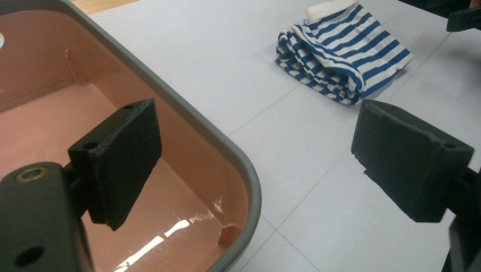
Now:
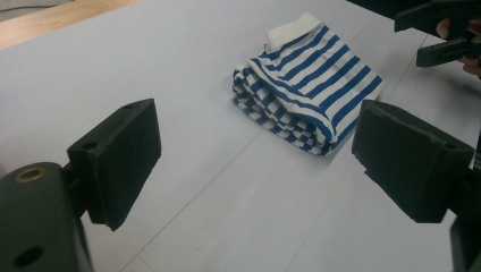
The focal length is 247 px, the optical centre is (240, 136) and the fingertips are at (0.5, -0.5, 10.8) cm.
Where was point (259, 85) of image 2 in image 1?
[299, 46]
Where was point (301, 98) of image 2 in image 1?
[336, 57]
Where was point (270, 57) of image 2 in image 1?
[310, 27]
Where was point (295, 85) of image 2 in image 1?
[331, 49]
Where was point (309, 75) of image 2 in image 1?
[343, 43]
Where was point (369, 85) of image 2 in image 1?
[397, 55]
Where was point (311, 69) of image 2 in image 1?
[345, 40]
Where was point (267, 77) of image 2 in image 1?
[307, 40]
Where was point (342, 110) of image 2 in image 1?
[371, 70]
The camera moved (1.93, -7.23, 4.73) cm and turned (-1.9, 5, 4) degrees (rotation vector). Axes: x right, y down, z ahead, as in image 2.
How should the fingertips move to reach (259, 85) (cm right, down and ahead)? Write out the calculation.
In image 1: (299, 46)
Lens distortion: small
Without the rotation = (299, 46) rotated by (1.9, -5, -4) degrees = (271, 35)
Parallax in y = 35 − 85 = -50 px
Pixels from centre = 35 − 136 = -101 px
Depth = (focal length × move down − pixels from centre × move ahead) ÷ parallax = (247 × (-7.23) − (-101) × 4.73) ÷ (-50) = (-1785.81 − (-477.73)) ÷ (-50) = -1308.08 ÷ (-50) = 26.2 cm
Right of the camera = (x − centre x) × depth ÷ focal length = (259 − 240) × 26.2 ÷ 247 = 2.0 cm
Down from the camera = (y − centre y) × depth ÷ focal length = (85 − 136) × 26.2 ÷ 247 = -5.4 cm
Offset = (right, down, depth) − fingertips = (2.0, -5.4, 26.2) − (0.5, -0.5, 10.8) = (1.5, -4.9, 15.4) cm
Between the fingers? no
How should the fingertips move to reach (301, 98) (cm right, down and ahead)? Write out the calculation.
In image 1: (336, 57)
Lens distortion: small
Without the rotation = (336, 57) rotated by (1.9, -5, -4) degrees = (307, 45)
Parallax in y = 45 − 98 = -53 px
Pixels from centre = 45 − 136 = -91 px
Depth = (focal length × move down − pixels from centre × move ahead) ÷ parallax = (247 × (-7.23) − (-91) × 4.73) ÷ (-53) = (-1785.81 − (-430.43)) ÷ (-53) = -1355.38 ÷ (-53) = 25.6 cm
Right of the camera = (x − centre x) × depth ÷ focal length = (301 − 240) × 25.6 ÷ 247 = 6.3 cm
Down from the camera = (y − centre y) × depth ÷ focal length = (98 − 136) × 25.6 ÷ 247 = -3.9 cm
Offset = (right, down, depth) − fingertips = (6.3, -3.9, 25.6) − (0.5, -0.5, 10.8) = (5.8, -3.4, 14.8) cm
Between the fingers? no
